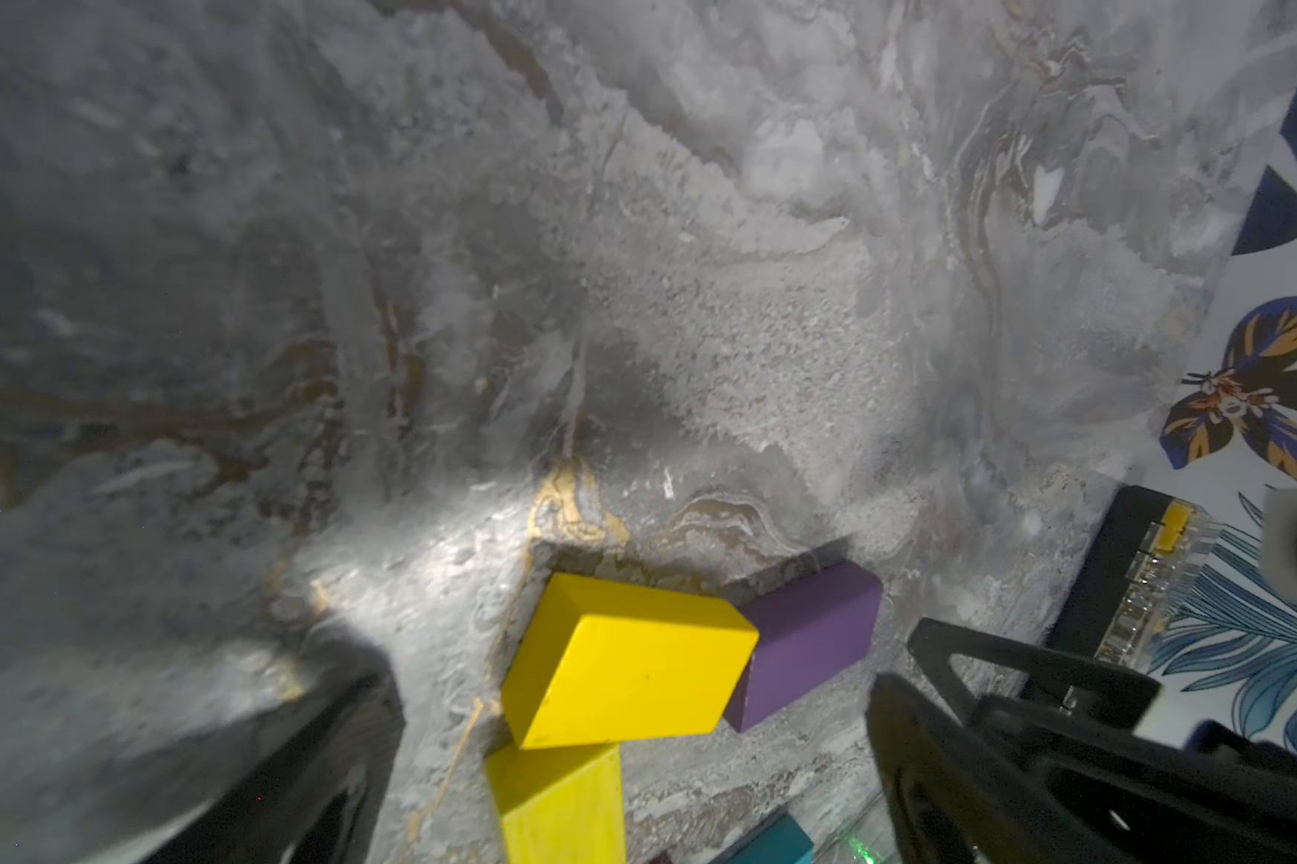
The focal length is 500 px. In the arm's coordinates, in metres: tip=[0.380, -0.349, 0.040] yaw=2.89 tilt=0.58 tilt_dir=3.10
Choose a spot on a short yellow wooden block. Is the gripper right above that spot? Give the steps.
Short yellow wooden block: at (626, 664)
Spot straight below the gripper: (599, 661)
Offset right in the picture ≈ 0.006 m
Offset up in the picture ≈ -0.005 m
Picture right, in the arm's axes = (cos(yaw), sin(yaw)) = (cos(2.89), sin(2.89)) = (-0.969, 0.249)
Picture up, in the arm's axes = (-sin(yaw), cos(yaw)) = (-0.249, -0.969)
Move = offset right × picture right + offset up × picture up = 0.006 × (-0.969, 0.249) + (-0.005) × (-0.249, -0.969) = (-0.005, 0.006) m
New position = tip + move = (0.380, -0.349) + (-0.005, 0.006) = (0.375, -0.343) m
Distance to move = √((-0.005)² + 0.006²) = 0.008 m
Lined up (within 0.02 m)? 0.008 < 0.02, so yes
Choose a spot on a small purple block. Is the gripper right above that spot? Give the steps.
Small purple block: at (810, 643)
Spot straight below the gripper: (599, 661)
Offset right in the picture ≈ 0.071 m
Offset up in the picture ≈ -0.030 m, ignoring height (the point only appears above the landing spot because of the viewpoint)
Picture right, in the arm's axes = (cos(yaw), sin(yaw)) = (cos(2.89), sin(2.89)) = (-0.969, 0.249)
Picture up, in the arm's axes = (-sin(yaw), cos(yaw)) = (-0.249, -0.969)
Move = offset right × picture right + offset up × picture up = 0.071 × (-0.969, 0.249) + (-0.030) × (-0.249, -0.969) = (-0.061, 0.047) m
New position = tip + move = (0.380, -0.349) + (-0.061, 0.047) = (0.319, -0.302) m
Distance to move = √((-0.061)² + 0.047²) = 0.077 m
Lined up (within 0.02 m)? 0.077 ≥ 0.02, so no
